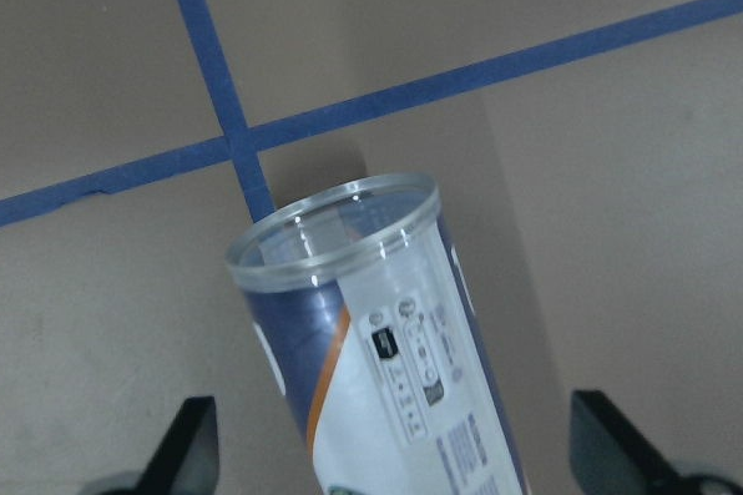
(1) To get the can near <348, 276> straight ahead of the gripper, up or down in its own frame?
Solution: It's up.
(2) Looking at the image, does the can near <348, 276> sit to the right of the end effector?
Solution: no
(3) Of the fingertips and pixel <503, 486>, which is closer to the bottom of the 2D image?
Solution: Pixel <503, 486> is closer to the bottom edge than the fingertips.
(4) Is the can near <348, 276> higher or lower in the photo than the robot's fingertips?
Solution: In the photo, the can near <348, 276> appears higher than the robot's fingertips.
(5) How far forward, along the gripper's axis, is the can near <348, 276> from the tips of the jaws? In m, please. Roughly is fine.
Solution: 0.01 m more.
